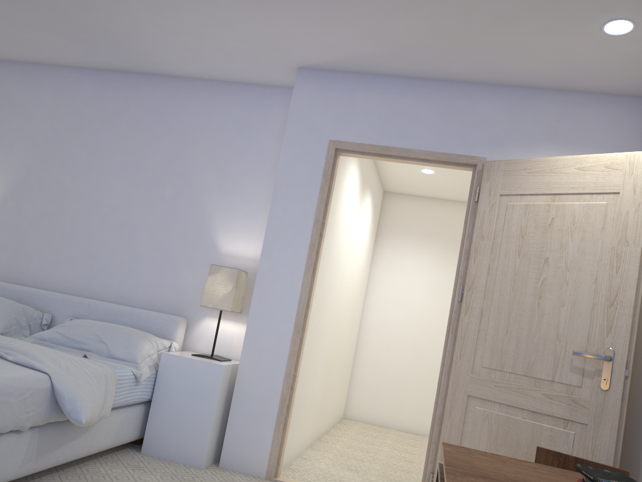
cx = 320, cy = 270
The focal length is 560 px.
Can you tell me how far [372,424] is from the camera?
584 centimetres

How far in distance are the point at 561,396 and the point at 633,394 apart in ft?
1.37

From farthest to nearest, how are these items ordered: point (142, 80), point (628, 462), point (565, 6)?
point (142, 80) → point (628, 462) → point (565, 6)

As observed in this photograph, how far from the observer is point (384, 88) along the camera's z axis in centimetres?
339

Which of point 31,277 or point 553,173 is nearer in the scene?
point 553,173

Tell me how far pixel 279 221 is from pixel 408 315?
9.51 feet

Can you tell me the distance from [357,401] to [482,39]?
13.3 feet

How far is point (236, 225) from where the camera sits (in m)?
3.78

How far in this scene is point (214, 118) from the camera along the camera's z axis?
12.8 ft

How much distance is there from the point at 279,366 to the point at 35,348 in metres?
1.30

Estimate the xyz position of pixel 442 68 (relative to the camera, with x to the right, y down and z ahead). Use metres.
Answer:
(0.70, -1.16, 3.18)

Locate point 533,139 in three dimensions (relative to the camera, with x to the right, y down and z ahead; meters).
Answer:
(1.21, -0.75, 3.17)

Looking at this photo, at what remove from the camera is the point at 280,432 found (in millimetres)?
3238

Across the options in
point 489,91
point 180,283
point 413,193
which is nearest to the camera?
point 489,91

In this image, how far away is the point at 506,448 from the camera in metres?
2.78

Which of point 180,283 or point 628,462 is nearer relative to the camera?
point 628,462

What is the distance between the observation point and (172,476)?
117 inches

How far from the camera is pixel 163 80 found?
159 inches

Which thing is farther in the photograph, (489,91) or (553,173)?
(489,91)

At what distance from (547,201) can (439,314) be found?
3.10 metres

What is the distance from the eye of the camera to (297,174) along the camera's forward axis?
3.43 meters

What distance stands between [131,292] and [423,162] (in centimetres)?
217

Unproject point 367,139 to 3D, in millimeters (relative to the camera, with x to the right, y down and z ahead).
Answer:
(279, -795, 3367)
